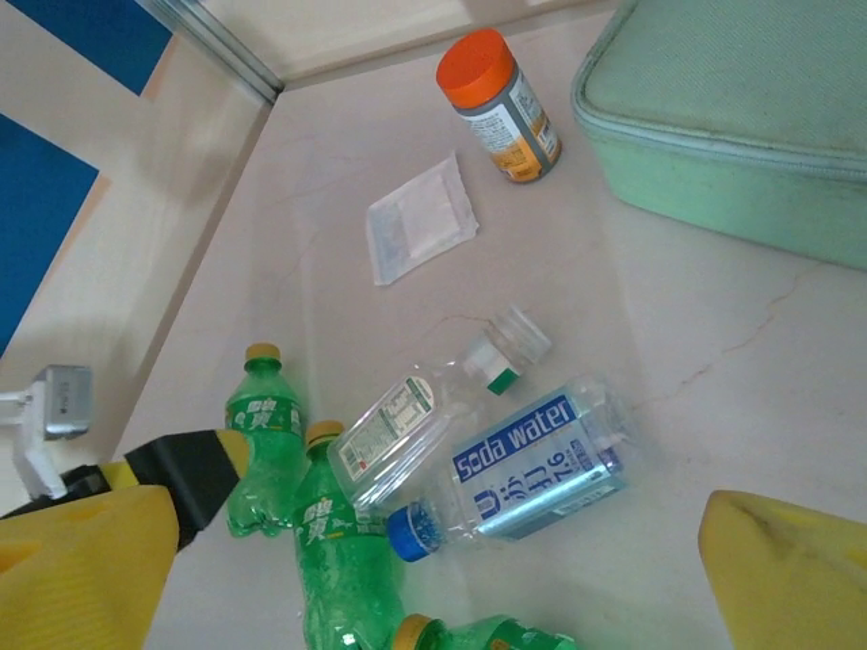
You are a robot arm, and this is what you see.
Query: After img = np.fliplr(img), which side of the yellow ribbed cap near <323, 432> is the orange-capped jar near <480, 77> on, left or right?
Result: Left
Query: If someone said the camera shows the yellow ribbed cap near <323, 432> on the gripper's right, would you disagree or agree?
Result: Disagree
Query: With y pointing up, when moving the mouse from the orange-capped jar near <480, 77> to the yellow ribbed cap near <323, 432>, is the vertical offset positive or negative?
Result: Negative
